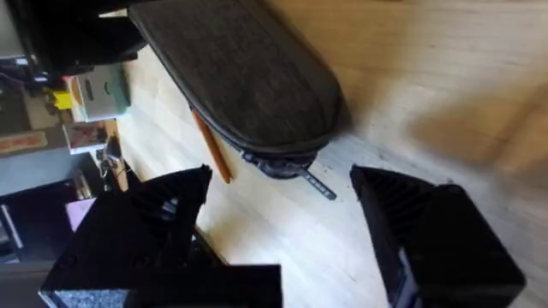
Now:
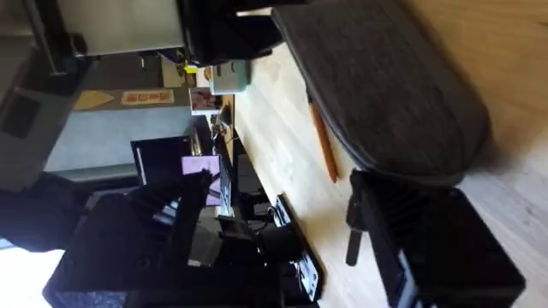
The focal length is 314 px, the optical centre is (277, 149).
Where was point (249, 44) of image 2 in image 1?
[108, 46]
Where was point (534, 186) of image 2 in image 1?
[381, 135]
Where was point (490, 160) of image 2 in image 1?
[346, 120]
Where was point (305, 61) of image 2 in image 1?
[165, 51]
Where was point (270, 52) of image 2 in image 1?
[136, 56]
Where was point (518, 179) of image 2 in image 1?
[369, 132]
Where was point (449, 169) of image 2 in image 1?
[312, 134]
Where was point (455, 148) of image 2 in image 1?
[316, 113]
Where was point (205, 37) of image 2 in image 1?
[53, 42]
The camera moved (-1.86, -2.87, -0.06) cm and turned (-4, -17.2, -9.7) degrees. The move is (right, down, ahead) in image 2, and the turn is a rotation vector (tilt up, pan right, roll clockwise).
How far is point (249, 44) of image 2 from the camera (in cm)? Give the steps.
Same point in image 1: (108, 46)
Lens distortion: small
Corrected for the turn = (108, 46) rotated by (4, 17.2, 9.7) degrees = (232, 15)
Shift in y = 15 - 44 = -29 px
Pixels from centre = 15 - 149 = -134 px
Depth = (focal length · move down - pixels from centre · move ahead) / shift = (314 · (-2.87) - (-134) · (-0.06)) / (-29) = (-901.18 - 8.04) / (-29) = -909.22 / (-29) = 31.4 cm
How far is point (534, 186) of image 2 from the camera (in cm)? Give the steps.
Same point in image 1: (381, 135)
Lens distortion: small
Corrected for the turn = (381, 135) rotated by (4, 17.2, 9.7) degrees = (505, 138)
Shift in y = 138 - 186 = -48 px
Pixels from centre = 138 - 149 = -11 px
Depth = (focal length · move down - pixels from centre · move ahead) / shift = (314 · (-2.87) - (-11) · (-0.06)) / (-48) = (-901.18 - 0.66) / (-48) = -901.84 / (-48) = 18.8 cm
